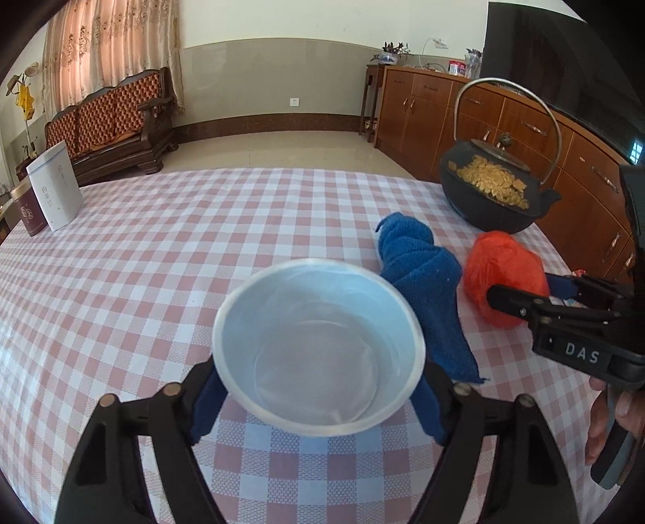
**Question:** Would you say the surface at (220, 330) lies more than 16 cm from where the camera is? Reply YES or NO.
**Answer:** NO.

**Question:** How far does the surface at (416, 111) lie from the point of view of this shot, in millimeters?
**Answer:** 1250 mm.

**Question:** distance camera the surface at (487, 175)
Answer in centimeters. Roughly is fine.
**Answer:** 20 cm.

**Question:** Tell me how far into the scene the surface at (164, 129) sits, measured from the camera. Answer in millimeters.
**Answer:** 1496 mm.

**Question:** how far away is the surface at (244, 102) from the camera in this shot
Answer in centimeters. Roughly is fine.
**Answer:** 179 cm.

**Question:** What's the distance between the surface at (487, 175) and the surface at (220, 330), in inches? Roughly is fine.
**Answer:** 11 in.

